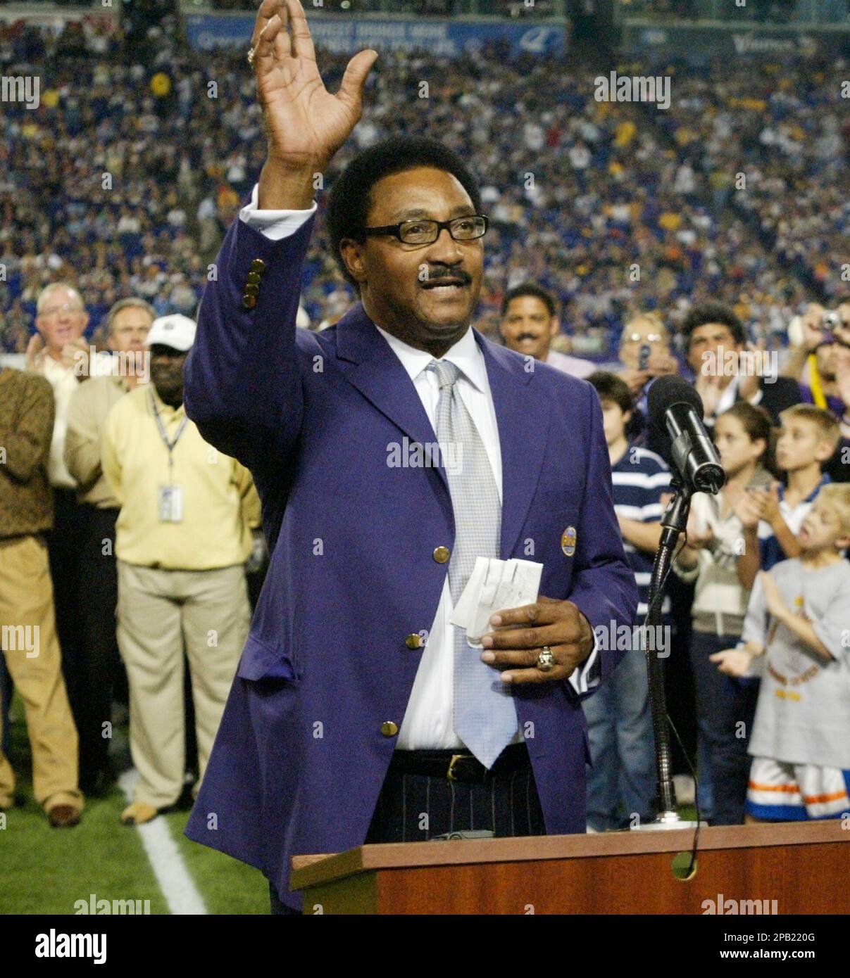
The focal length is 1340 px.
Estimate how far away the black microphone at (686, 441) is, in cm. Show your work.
Opposite edges: (665, 375), (703, 492)
True size across the line of sight ~ 18.5 cm
Size in the image = sqrt((703 - 665)**2 + (492 - 375)**2) = 123 px
Depth = focal length * true size / size in the image = 1340 * 18.5 / 123 = 201.5 cm
